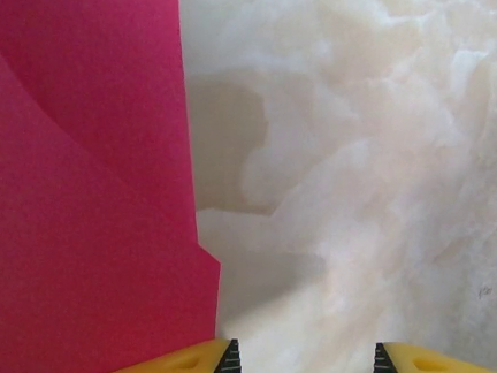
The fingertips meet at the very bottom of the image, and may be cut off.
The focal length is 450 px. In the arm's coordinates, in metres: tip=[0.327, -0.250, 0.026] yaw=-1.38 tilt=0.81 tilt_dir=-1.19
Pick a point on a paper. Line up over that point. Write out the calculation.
Paper: at (78, 276)
Going straight down, the gripper lands at: (264, 335)
Offset right in the image ≈ -0.038 m
Offset up in the image ≈ 0.031 m
Image right, in the arm's axes = (cos(yaw), sin(yaw)) = (cos(-1.38), sin(-1.38)) = (0.190, -0.982)
Image up, in the arm's axes = (-sin(yaw), cos(yaw)) = (0.982, 0.190)
Move = offset right × image right + offset up × image up = -0.038 × (0.190, -0.982) + 0.031 × (0.982, 0.190) = (0.023, 0.043) m
Target = tip + move = (0.327, -0.250) + (0.023, 0.043) = (0.350, -0.207) m
Length of the move = √(0.023² + 0.043²) = 0.049 m
Lined up already (within 0.02 m)? 0.049 ≥ 0.02, so no
